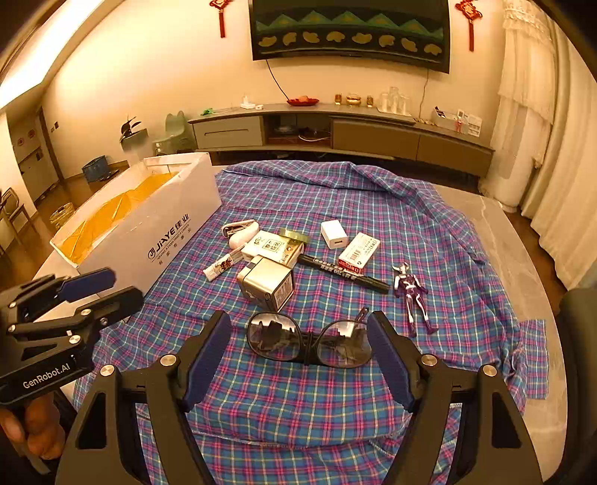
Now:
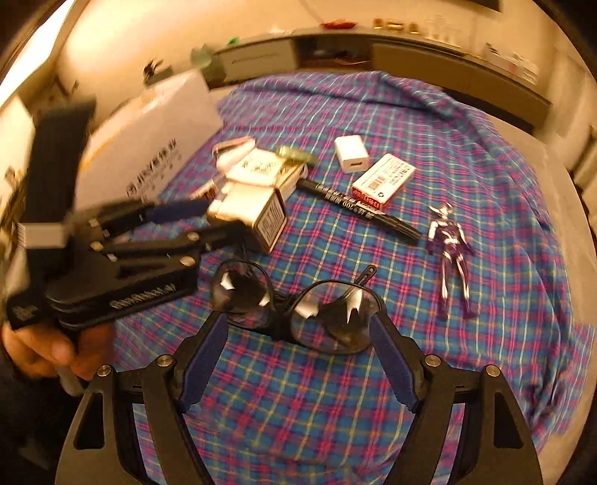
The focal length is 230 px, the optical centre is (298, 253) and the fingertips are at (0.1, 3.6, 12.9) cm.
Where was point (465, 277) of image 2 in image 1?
[423, 308]
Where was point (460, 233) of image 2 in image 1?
[416, 281]
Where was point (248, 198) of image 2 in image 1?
[268, 269]
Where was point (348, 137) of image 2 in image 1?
[330, 222]
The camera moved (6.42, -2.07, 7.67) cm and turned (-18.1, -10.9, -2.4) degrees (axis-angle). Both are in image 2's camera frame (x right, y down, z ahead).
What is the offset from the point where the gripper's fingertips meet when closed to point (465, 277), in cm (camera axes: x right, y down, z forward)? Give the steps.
Match in image 1: (423, 308)
Lens distortion: too large to triangulate
Depth by eye: about 15.6 cm
Right of the camera: about 14.0 cm
Down from the camera: about 2.0 cm
From the fingertips = (right, down, depth) - fingertips = (14.0, 2.0, 15.6) - (0.1, 3.6, 12.9) = (13.9, -1.6, 2.7) cm
Would the fingertips close on that exact spot? no
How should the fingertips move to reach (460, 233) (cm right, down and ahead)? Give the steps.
Match in image 1: (416, 281)
Lens distortion: too large to triangulate
Depth by eye: about 17.5 cm
Right of the camera: about 15.2 cm
Down from the camera: about -1.8 cm
From the fingertips = (right, down, depth) - fingertips = (15.2, -1.8, 17.5) - (0.1, 3.6, 12.9) = (15.1, -5.4, 4.6) cm
Would the fingertips close on that exact spot? no
